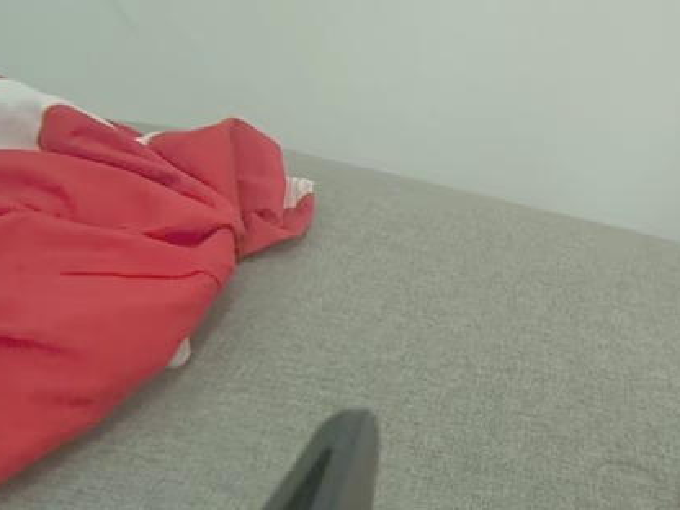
> Which is farther from the spot the photo was taken from, the point at <293, 224> or the point at <77, 236>? Reply in plain English.
It would be the point at <293, 224>.
> Give me the depth of the point at <471, 419>. Reply in plain English.
Looks like 25.9 cm.
> What depth would a depth sensor at the camera report for the point at <211, 386>? Reply in plain English.
Its depth is about 26.8 cm.
> How long would a straight line from the point at <77, 236> to the point at <211, 386> be? Reply in plain English.
I'd say 7.2 cm.
> How long would a straight line from the point at <419, 350> to the point at <471, 419> be? Reply in plain English.
My estimate is 4.1 cm.
> What's the camera's distance to the point at <10, 474>? Reply in plain English.
22.0 cm, roughly.
